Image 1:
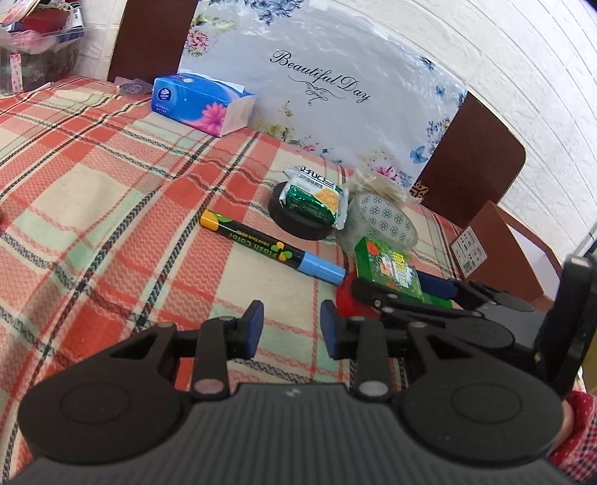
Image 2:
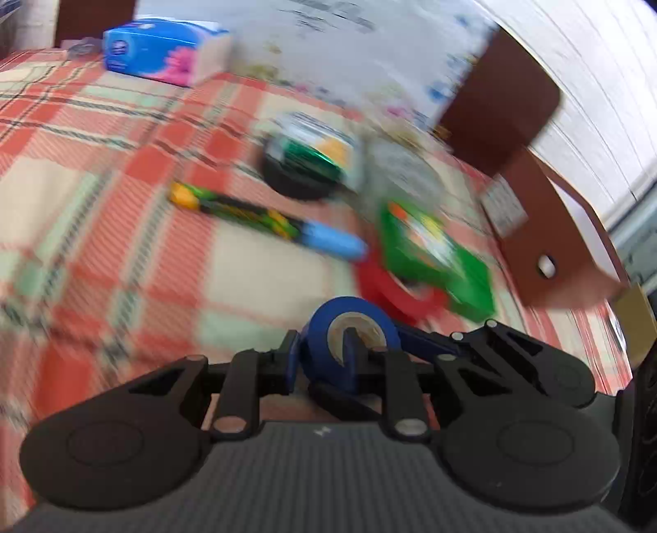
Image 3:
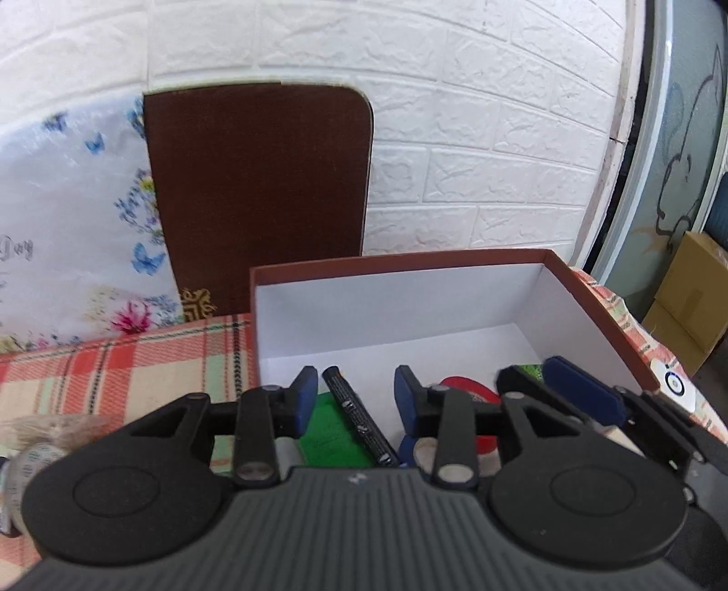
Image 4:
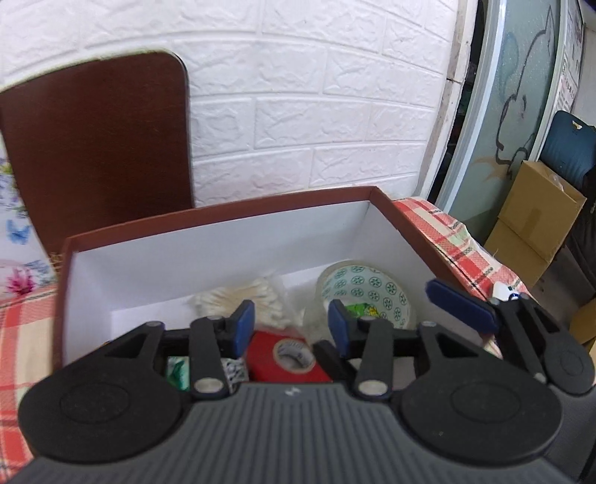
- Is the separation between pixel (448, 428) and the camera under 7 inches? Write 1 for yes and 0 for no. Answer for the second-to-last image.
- 1
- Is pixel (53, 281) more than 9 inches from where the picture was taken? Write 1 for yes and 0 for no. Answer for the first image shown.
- 0
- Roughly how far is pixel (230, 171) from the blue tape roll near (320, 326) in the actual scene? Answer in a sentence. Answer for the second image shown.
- As the crow flies, pixel (230, 171) to the blue tape roll near (320, 326) is 5.9 inches.
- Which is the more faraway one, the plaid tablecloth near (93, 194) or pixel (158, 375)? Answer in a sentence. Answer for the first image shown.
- Of the pair the plaid tablecloth near (93, 194) and pixel (158, 375), the one farther out is the plaid tablecloth near (93, 194).
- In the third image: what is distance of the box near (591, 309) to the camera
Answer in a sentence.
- The estimated depth of the box near (591, 309) from the camera is 10.0 inches.
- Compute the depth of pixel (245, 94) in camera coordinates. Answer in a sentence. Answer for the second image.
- As far as I can tell, pixel (245, 94) is 12.1 inches from the camera.
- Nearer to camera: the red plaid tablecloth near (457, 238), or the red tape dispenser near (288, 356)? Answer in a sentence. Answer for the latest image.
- Weighing the red plaid tablecloth near (457, 238) against the red tape dispenser near (288, 356) for camera distance, the nearer is the red tape dispenser.
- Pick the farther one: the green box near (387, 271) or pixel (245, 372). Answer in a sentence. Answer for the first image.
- Of the green box near (387, 271) and pixel (245, 372), the one farther from the camera is the green box near (387, 271).
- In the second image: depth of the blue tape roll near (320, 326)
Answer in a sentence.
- The estimated depth of the blue tape roll near (320, 326) from the camera is 5.5 inches.
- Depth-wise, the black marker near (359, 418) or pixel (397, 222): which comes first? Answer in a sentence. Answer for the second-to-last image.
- Between pixel (397, 222) and the black marker near (359, 418), the nearer to the camera turns out to be the black marker near (359, 418).
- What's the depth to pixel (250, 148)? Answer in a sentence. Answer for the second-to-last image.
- The estimated depth of pixel (250, 148) from the camera is 10.8 inches.
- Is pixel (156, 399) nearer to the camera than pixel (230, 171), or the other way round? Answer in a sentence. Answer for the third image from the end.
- When pixel (230, 171) and pixel (156, 399) are compared by distance to the camera, the closer is pixel (156, 399).
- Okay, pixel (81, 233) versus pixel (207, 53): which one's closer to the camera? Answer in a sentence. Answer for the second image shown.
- Measured from the camera, the closer of pixel (81, 233) and pixel (207, 53) is pixel (81, 233).
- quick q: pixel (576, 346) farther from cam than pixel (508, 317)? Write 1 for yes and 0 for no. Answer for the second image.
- 1
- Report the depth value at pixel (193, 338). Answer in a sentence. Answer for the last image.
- Pixel (193, 338) is at a depth of 3.2 inches.
